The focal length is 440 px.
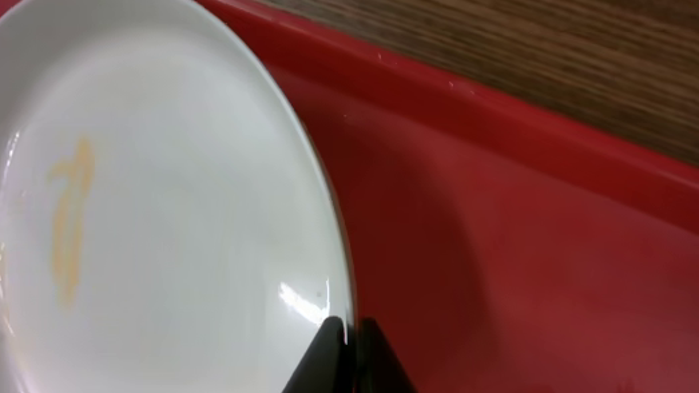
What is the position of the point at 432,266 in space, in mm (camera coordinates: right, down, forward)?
(28, 23, 146)

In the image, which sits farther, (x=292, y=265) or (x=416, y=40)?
(x=416, y=40)

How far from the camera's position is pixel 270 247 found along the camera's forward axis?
12.9 cm

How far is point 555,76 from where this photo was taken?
5.49 inches

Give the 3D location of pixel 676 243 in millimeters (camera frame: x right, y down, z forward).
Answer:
(100, 14, 132)

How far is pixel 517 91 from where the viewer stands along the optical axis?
0.465 feet

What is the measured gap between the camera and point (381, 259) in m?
0.149

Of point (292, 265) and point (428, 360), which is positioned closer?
point (292, 265)

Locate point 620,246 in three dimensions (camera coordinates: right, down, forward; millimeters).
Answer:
(85, 16, 135)

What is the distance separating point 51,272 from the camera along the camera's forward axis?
6.43 inches

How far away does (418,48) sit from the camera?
5.82 inches

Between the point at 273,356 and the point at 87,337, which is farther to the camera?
the point at 87,337

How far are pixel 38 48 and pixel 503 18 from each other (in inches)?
6.31

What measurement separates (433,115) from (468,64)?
0.074ft

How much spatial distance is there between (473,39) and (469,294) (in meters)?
0.085

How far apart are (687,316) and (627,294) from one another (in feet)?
0.058

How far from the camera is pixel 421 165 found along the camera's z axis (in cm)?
14.6

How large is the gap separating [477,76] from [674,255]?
82mm

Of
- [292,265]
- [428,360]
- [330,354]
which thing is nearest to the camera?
[330,354]

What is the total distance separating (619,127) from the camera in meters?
0.136

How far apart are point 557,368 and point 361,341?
9.1 centimetres

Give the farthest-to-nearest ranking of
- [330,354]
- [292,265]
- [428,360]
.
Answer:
[428,360] → [292,265] → [330,354]

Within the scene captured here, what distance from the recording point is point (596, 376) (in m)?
0.137
